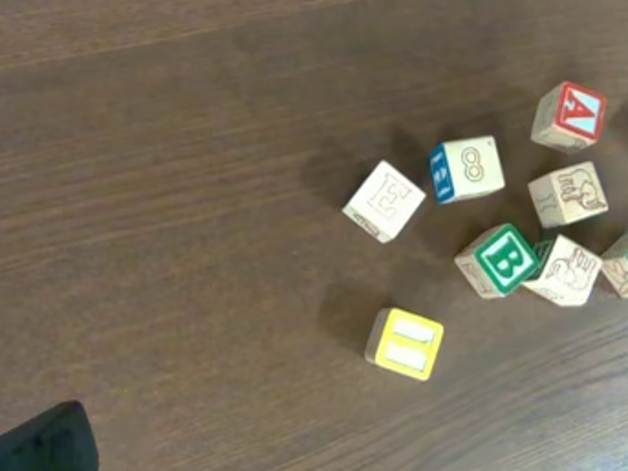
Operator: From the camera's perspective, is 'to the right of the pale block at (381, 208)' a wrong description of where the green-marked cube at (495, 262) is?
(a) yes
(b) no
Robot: b
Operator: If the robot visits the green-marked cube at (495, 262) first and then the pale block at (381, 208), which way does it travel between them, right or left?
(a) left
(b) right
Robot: a
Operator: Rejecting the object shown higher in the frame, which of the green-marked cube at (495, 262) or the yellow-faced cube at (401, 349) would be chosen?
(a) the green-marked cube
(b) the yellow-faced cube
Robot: b
